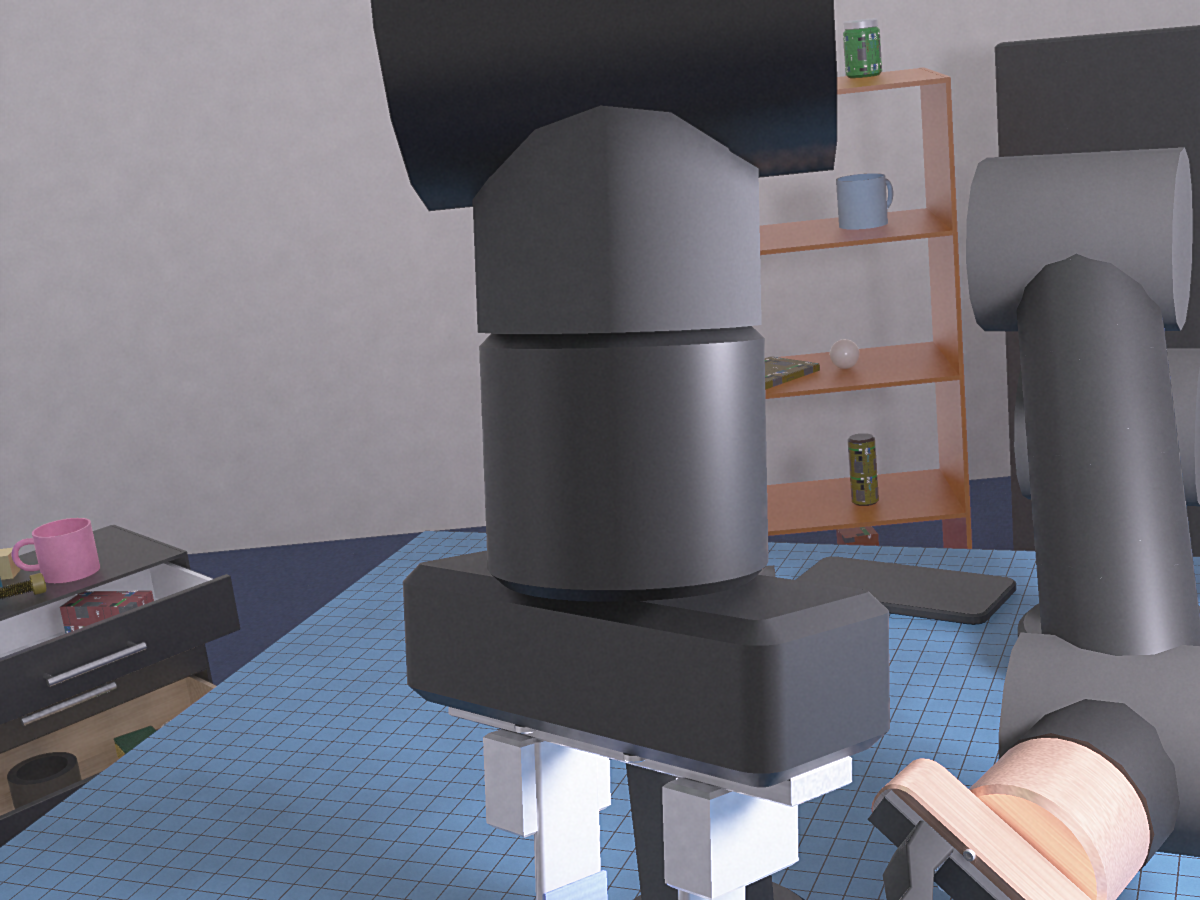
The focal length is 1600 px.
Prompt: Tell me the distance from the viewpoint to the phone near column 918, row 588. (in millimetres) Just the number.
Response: 1190

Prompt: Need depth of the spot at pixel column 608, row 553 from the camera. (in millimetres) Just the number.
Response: 323

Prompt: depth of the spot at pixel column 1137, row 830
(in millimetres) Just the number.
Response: 659

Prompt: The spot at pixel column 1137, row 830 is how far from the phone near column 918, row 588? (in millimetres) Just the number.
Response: 533

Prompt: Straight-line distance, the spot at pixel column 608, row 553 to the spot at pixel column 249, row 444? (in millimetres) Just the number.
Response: 3823

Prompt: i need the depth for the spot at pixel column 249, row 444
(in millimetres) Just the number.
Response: 4041

